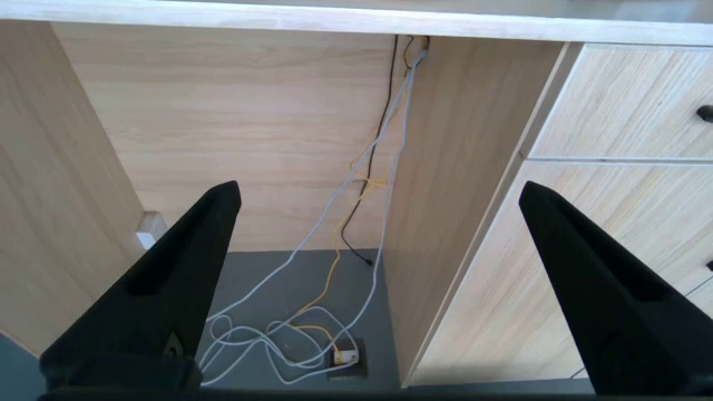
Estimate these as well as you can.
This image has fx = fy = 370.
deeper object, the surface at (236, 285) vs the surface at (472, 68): The surface at (236, 285)
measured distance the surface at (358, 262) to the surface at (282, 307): 28.9 centimetres
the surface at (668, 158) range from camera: 41.4 centimetres
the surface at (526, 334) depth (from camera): 74.2 centimetres
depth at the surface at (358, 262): 127.9 centimetres
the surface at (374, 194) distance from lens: 112.6 centimetres
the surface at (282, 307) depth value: 117.5 centimetres
